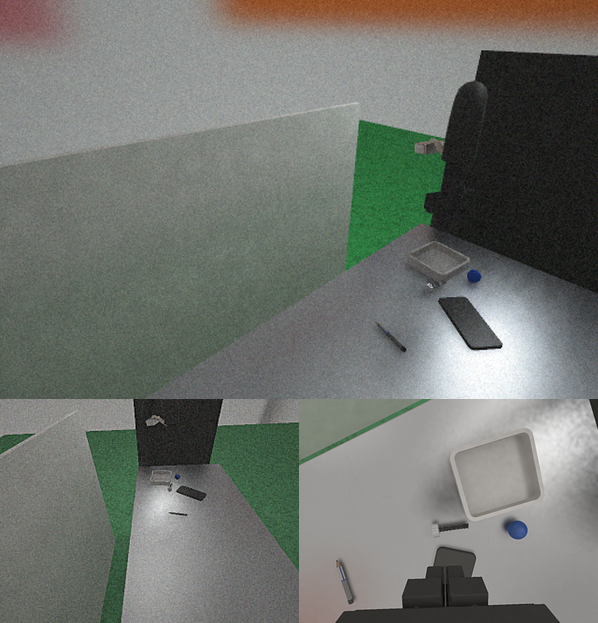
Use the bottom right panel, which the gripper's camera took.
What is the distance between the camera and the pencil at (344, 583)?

34.6 cm.

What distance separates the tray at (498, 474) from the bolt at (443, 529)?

13.2 cm.

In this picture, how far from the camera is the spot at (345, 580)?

34.8 cm.

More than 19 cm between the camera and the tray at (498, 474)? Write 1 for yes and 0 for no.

1

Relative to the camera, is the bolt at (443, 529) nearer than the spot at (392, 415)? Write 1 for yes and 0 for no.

1

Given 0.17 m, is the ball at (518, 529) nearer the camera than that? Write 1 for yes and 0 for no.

0

